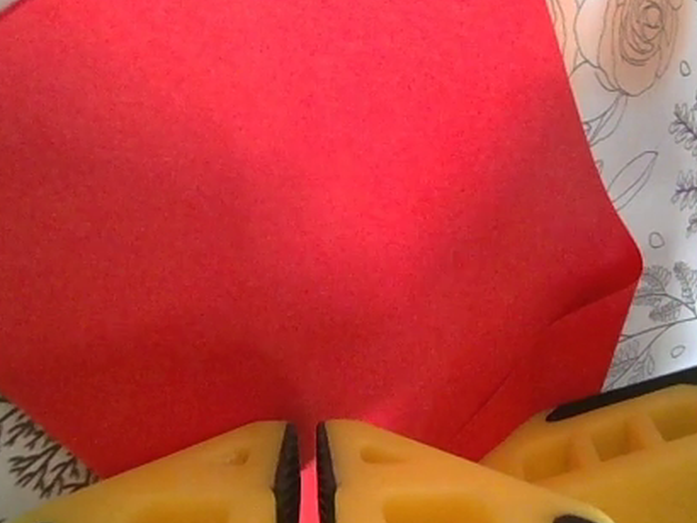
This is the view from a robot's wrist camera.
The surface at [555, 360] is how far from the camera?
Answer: 0.137 m
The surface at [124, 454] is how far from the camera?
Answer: 0.080 m
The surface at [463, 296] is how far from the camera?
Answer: 0.112 m
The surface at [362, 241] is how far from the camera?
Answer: 0.095 m
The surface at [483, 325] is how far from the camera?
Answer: 0.118 m
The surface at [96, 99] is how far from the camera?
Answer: 0.065 m
